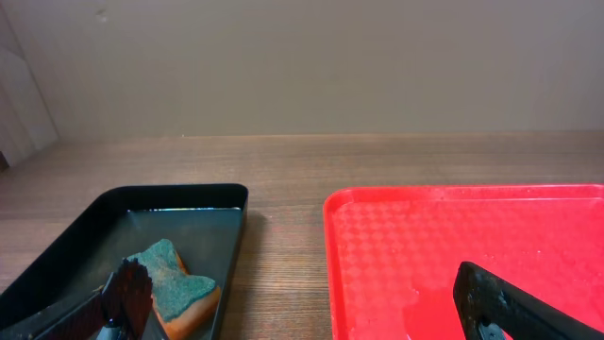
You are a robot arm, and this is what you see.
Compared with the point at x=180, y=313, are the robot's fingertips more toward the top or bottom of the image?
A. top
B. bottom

A

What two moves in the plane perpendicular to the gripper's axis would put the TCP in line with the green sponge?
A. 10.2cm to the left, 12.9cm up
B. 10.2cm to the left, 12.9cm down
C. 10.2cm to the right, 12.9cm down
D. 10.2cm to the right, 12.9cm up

B

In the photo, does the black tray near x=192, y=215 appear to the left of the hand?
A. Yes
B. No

A

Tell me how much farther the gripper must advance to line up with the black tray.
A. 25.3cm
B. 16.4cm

A

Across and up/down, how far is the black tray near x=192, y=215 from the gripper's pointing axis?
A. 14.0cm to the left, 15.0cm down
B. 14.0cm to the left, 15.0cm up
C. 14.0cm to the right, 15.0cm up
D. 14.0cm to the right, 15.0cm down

A

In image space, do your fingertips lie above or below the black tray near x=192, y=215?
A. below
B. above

A

